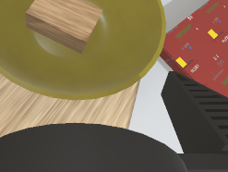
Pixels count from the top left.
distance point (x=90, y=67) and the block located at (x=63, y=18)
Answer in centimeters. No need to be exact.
4 centimeters
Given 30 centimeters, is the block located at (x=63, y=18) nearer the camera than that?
yes
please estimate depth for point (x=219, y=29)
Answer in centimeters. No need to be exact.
21 centimeters
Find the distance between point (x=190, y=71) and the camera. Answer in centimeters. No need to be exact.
18 centimeters
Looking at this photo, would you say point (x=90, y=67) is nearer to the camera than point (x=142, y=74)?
no
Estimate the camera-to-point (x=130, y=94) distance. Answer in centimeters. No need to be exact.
16 centimeters
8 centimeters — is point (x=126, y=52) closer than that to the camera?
no
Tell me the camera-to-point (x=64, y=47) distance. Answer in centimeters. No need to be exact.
15 centimeters
